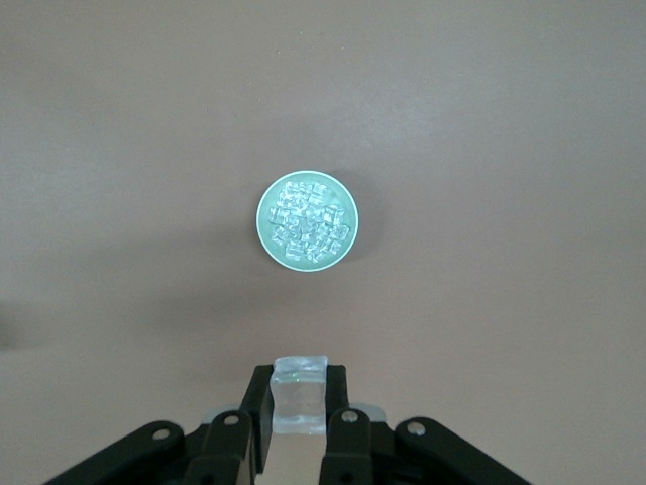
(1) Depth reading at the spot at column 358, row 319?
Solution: 23.4 inches
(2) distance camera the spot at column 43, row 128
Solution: 21.4 inches
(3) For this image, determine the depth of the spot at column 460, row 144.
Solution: 21.4 inches
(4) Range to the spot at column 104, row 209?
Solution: 22.3 inches
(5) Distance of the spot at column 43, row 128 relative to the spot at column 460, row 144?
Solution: 23.0 inches
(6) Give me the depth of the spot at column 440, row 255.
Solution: 22.6 inches
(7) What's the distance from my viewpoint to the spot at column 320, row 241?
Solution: 21.5 inches
